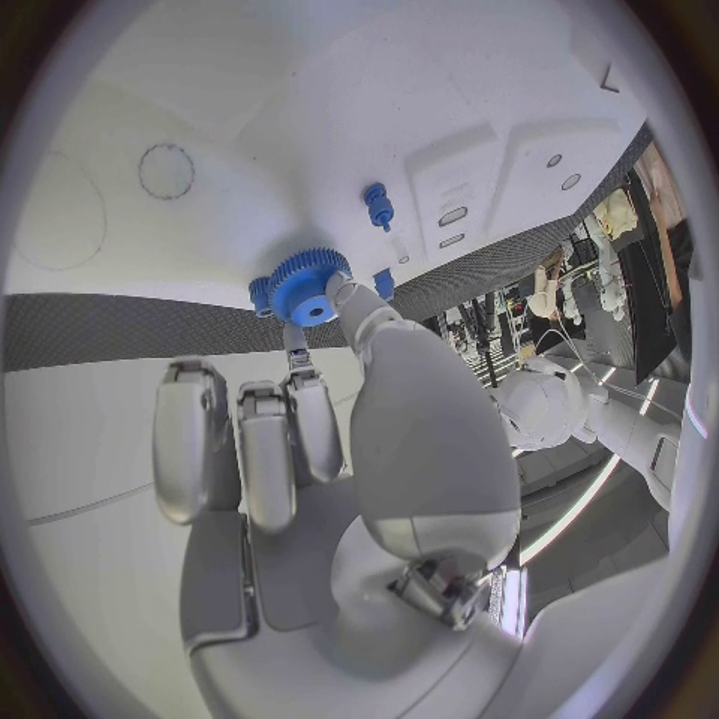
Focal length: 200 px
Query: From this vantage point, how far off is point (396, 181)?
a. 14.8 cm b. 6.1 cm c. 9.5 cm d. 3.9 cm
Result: c
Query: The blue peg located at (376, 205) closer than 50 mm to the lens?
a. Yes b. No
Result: b
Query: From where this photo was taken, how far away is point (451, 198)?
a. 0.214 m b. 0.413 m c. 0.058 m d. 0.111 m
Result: d
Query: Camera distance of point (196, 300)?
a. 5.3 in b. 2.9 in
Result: a
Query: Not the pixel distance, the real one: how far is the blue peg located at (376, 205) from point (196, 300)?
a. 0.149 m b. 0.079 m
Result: a
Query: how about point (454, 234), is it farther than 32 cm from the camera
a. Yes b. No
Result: b
